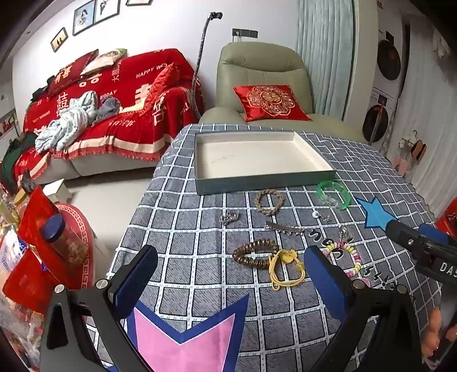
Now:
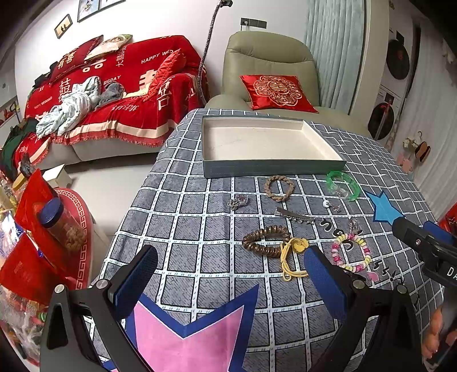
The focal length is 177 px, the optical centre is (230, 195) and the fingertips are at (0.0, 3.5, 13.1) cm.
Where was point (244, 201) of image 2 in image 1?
[235, 216]
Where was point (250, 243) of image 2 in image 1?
[239, 257]
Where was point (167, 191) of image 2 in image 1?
[163, 209]
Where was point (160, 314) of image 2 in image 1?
[158, 322]
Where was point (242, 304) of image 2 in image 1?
[233, 312]
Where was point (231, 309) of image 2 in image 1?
[223, 317]
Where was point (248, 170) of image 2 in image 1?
[239, 185]
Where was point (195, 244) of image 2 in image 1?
[189, 258]
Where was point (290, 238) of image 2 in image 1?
[279, 250]
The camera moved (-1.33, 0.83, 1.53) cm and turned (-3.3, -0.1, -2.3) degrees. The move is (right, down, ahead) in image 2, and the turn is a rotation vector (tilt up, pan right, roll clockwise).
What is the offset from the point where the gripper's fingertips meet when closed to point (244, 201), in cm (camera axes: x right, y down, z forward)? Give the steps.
In image 1: (235, 216)
Lens distortion: small
With the camera's turn undone = (235, 216) rotated by (3.3, 0.1, 2.3) degrees = (235, 206)
Shift in x = 235 - 244 = -9 px, too small to triangulate
Depth ≈ 25.7 cm
Right of the camera = (x - centre x) * depth / focal length = (244 - 230) * 25.7 / 177 = 2.0 cm
Down from the camera = (y - centre y) * depth / focal length = (201 - 195) * 25.7 / 177 = 0.9 cm
Offset = (right, down, depth) - fingertips = (2.0, 0.9, 25.7) - (0.0, 3.5, 13.1) = (2.0, -2.6, 12.6) cm
Is that point where the fingertips would close? no
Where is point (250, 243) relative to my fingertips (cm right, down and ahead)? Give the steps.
In image 1: (239, 257)
Lens distortion: small
With the camera's turn undone = (239, 257) rotated by (3.3, 0.1, 2.3) degrees = (237, 246)
Shift in x = 237 - 250 = -13 px
Pixels from centre = 237 - 230 = 7 px
Depth = (focal length * move right - pixels from centre * move ahead) / shift = (177 * (-1.33) - 7 * 1.53) / (-13) = (-235.41 - 10.71) / (-13) = -246.12 / (-13) = 18.9 cm
Right of the camera ≈ 2.1 cm
Down from the camera ≈ 5.3 cm
Offset = (right, down, depth) - fingertips = (2.1, 5.3, 18.9) - (0.0, 3.5, 13.1) = (2.1, 1.8, 5.8) cm
Is that point where the fingertips would close? no
